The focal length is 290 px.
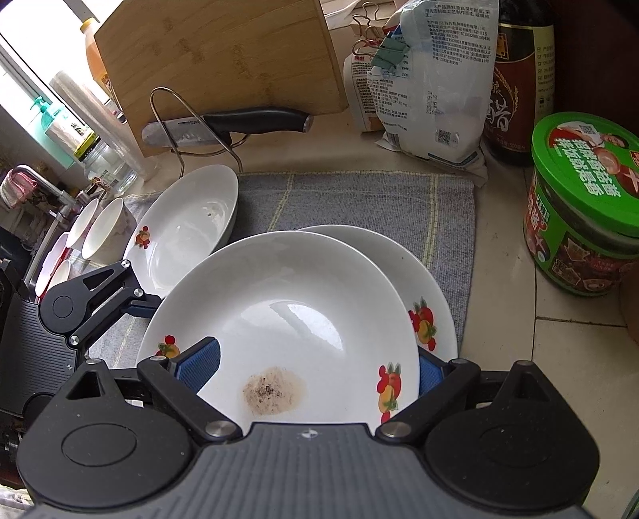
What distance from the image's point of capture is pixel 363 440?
5.4 cm

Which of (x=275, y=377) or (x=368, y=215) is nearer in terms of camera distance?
(x=275, y=377)

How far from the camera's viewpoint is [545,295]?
14.9cm

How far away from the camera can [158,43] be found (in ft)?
0.806

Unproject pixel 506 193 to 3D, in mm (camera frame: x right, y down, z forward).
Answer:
(158, -65, 194)

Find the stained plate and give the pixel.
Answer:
(287,315)

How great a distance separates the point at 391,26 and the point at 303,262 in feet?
0.764

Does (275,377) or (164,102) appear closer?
(275,377)

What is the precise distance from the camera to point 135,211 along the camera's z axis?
17.36 inches

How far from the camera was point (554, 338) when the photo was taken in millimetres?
135

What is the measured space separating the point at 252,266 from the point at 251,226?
4.91 inches

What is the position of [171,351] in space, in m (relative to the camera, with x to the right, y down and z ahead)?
(-0.088, 0.049, 0.171)

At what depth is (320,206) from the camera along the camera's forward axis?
265 mm

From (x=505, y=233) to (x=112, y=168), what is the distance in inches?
26.10

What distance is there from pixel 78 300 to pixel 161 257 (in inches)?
6.62

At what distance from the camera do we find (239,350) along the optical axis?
0.174 meters

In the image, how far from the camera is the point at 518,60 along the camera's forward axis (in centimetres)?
11.7

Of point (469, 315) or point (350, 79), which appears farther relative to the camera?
point (350, 79)
